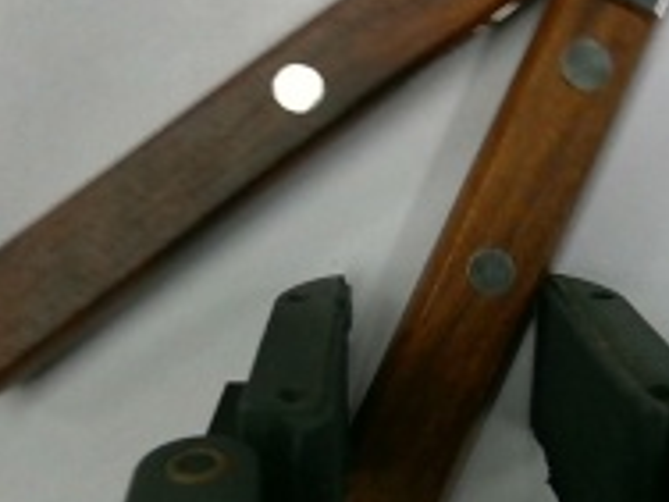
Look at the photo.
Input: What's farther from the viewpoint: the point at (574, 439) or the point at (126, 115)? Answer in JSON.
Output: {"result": "point at (126, 115)"}
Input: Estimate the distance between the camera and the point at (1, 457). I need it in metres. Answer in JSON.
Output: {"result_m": 0.115}
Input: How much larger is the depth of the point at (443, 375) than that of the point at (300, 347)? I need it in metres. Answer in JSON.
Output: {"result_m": 0.024}
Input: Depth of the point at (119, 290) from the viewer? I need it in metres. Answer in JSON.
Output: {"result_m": 0.105}
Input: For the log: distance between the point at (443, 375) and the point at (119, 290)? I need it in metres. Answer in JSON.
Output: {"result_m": 0.045}
